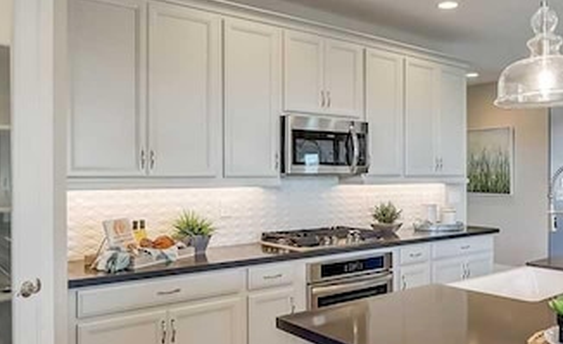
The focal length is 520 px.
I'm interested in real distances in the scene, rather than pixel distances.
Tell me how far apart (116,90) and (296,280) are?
159 cm

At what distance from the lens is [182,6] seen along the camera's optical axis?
3.41 m

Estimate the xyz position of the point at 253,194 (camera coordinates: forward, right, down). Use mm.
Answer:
(4026, -190, 168)

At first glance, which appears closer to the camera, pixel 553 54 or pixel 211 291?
pixel 553 54

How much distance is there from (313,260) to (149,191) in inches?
45.5

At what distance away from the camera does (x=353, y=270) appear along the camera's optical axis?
3728mm

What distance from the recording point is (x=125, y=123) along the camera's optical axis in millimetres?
3221

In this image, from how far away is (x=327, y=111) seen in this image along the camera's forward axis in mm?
4056

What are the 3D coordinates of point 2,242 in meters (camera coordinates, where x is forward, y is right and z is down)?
(2.34, -1.10, 0.28)

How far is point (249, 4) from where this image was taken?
403 centimetres

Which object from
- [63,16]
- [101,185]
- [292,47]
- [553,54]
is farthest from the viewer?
[292,47]

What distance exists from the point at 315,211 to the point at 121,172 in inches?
66.9

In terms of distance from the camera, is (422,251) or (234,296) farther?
(422,251)

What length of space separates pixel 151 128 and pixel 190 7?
0.82 metres

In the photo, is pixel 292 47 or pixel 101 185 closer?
pixel 101 185

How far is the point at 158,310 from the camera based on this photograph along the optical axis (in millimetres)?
3011

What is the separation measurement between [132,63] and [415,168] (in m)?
2.53

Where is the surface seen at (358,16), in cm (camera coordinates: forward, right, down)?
(444, 67, -134)

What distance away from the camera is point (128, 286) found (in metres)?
2.92

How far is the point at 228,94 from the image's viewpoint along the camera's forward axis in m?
3.60

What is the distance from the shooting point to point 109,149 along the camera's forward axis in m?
3.17

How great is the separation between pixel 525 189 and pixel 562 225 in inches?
26.8

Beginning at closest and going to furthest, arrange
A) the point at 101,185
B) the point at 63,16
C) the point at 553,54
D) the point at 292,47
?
the point at 553,54, the point at 63,16, the point at 101,185, the point at 292,47
